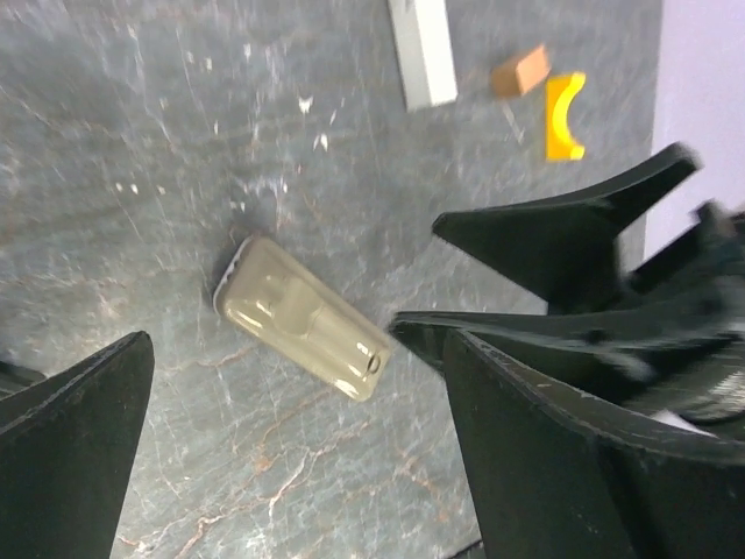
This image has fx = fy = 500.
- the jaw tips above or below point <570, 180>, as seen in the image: below
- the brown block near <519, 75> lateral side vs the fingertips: right
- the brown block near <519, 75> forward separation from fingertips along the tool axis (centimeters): 30.2
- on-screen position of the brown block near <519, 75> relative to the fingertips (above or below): above
